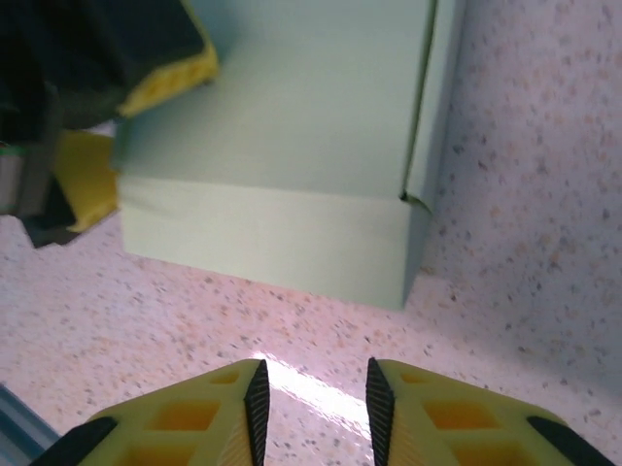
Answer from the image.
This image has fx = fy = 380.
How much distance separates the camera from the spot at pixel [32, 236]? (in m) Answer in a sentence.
Relative to the camera, the spot at pixel [32, 236] sits at a depth of 0.170 meters.
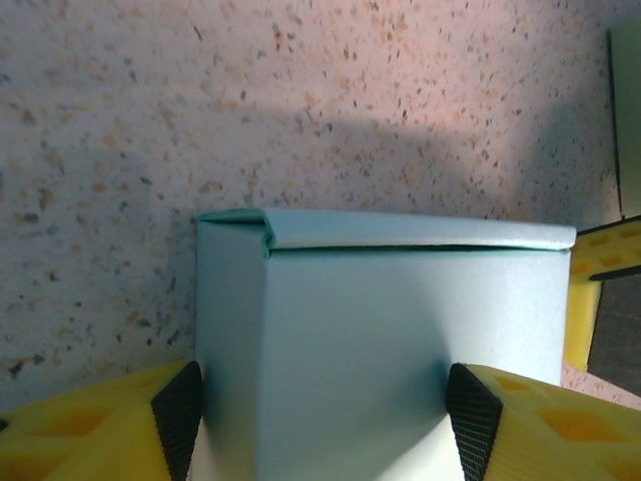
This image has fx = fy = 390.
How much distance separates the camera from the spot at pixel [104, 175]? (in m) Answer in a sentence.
Relative to the camera, the spot at pixel [104, 175] sits at a depth of 0.087 meters.
